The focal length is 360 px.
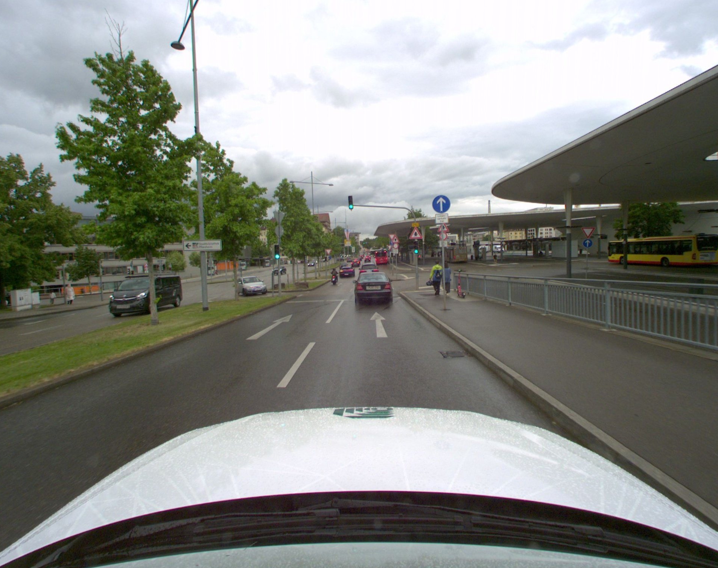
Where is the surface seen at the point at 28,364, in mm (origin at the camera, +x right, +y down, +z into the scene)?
(-5726, 1369, 6368)

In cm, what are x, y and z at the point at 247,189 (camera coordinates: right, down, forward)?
(-552, -461, 1782)

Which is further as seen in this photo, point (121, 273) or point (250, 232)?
point (121, 273)

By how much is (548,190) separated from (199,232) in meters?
24.3

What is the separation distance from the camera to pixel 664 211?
41.6 meters

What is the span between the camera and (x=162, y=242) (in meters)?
11.3

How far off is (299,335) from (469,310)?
5.40 metres

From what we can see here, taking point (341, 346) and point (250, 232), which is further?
point (250, 232)

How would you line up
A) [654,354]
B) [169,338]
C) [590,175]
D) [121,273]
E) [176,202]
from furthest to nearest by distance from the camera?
[121,273] > [590,175] > [176,202] > [169,338] > [654,354]

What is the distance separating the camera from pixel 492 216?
2203 inches

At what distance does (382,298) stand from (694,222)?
58785mm

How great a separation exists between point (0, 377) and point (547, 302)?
1129 cm

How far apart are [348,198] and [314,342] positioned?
52.4 ft

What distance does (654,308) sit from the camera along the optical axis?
6.11m

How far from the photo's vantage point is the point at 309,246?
121 feet

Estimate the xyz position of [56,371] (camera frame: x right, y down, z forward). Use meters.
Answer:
(-4.55, 1.29, 5.53)

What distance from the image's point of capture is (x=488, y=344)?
660 cm

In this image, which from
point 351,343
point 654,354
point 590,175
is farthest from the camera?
point 590,175

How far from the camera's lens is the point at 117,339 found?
879 centimetres

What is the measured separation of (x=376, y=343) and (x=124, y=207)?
7.26 metres

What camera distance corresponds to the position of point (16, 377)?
5.32 metres

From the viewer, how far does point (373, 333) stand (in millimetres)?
8877

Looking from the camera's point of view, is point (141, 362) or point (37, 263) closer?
point (141, 362)
